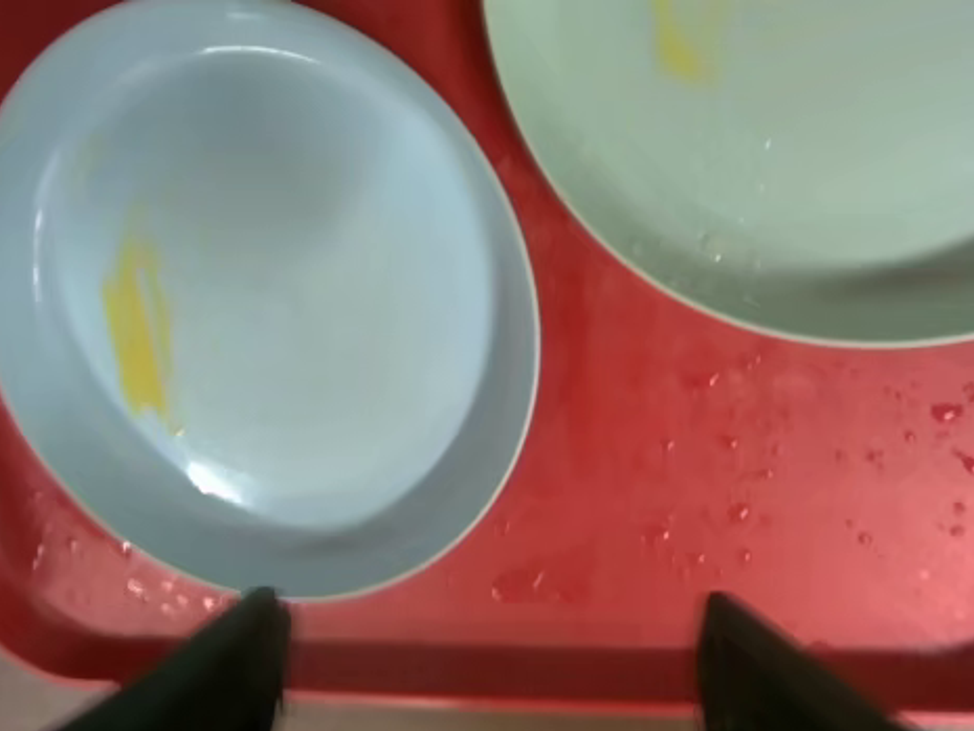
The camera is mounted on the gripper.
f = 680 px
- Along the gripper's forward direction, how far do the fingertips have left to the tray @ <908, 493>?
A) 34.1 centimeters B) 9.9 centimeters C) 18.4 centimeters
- B)
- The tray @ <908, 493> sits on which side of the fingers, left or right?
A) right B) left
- A)
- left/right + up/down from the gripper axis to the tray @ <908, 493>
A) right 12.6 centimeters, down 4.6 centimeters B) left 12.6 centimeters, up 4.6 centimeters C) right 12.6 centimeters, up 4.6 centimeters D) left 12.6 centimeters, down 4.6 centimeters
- A)
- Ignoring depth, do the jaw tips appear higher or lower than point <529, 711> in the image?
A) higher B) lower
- A)
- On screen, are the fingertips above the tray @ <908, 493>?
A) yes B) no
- B)
